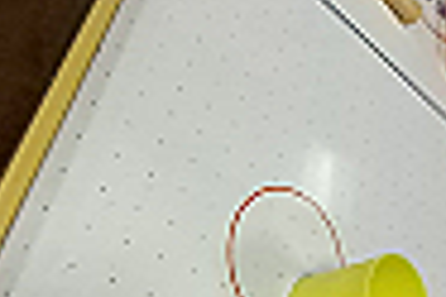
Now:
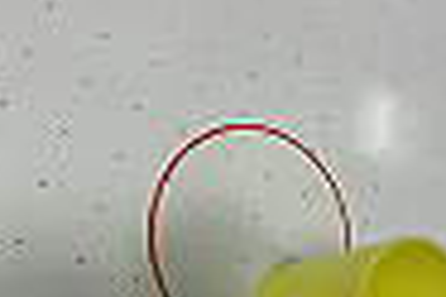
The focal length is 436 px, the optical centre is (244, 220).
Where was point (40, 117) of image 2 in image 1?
[169, 182]
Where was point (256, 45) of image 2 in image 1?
[281, 136]
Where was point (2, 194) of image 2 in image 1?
[152, 228]
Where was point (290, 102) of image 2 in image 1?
[303, 174]
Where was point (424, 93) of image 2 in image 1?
[381, 166]
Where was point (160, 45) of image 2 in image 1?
[230, 138]
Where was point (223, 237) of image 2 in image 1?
[269, 259]
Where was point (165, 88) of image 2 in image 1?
[233, 164]
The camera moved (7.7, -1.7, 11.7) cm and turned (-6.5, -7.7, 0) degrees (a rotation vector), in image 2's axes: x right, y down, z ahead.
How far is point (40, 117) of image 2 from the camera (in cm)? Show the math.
Match in image 1: (169, 182)
Lens distortion: small
Without the rotation = (169, 182) rotated by (6.5, 7.7, 0) degrees = (228, 132)
Disparity in x = 228 - 40 = 188 px
Pixels from centre = 228 - 244 = -16 px
Depth = (focal length * move right - pixels from centre * move ahead) / disparity = (436 * 7.7 - (-16) * 11.7) / 188 = (3357.2 - (-187.2)) / 188 = 3544.4 / 188 = 18.9 cm
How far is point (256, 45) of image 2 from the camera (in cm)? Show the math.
Match in image 1: (281, 136)
Lens distortion: small
Without the rotation = (281, 136) rotated by (6.5, 7.7, 0) degrees = (343, 81)
Disparity in x = 343 - 256 = 87 px
Pixels from centre = 343 - 244 = 99 px
Depth = (focal length * move right - pixels from centre * move ahead) / disparity = (436 * 7.7 - 99 * 11.7) / 87 = (3357.2 - 1158.3) / 87 = 2198.9 / 87 = 25.3 cm
